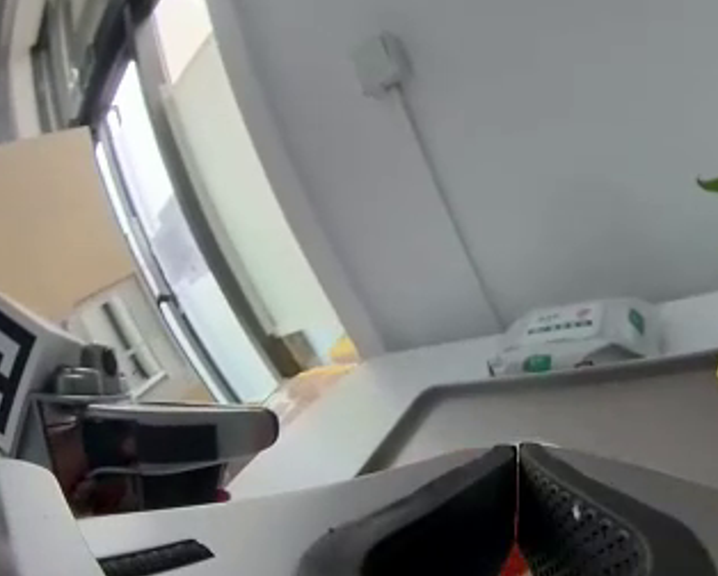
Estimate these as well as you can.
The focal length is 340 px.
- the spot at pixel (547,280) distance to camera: 52.2 centimetres
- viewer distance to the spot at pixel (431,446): 34.7 centimetres
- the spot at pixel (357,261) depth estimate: 75.9 centimetres
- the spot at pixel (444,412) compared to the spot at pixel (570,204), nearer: The spot at pixel (444,412)
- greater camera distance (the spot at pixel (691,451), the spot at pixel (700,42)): The spot at pixel (700,42)
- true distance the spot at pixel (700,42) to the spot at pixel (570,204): 31.2 centimetres
